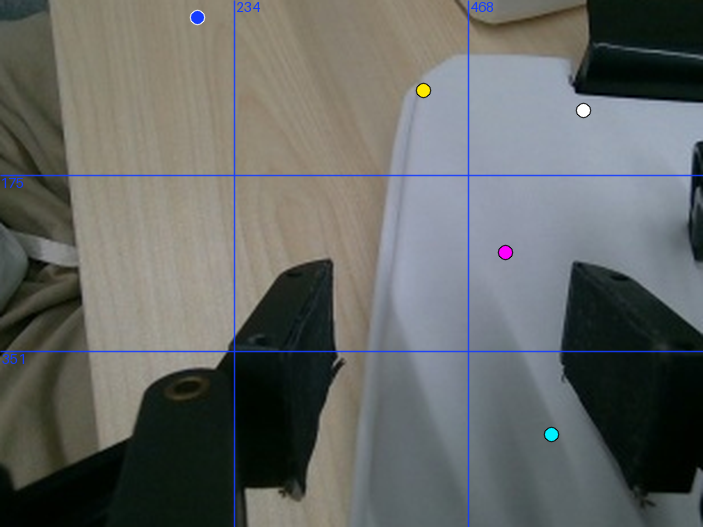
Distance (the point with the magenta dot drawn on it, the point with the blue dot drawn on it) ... 17 cm
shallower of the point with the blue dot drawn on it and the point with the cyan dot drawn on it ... the point with the cyan dot drawn on it
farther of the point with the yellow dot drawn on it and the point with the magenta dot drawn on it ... the point with the yellow dot drawn on it
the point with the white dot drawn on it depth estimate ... 15 cm
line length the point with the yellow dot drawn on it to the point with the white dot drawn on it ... 5 cm
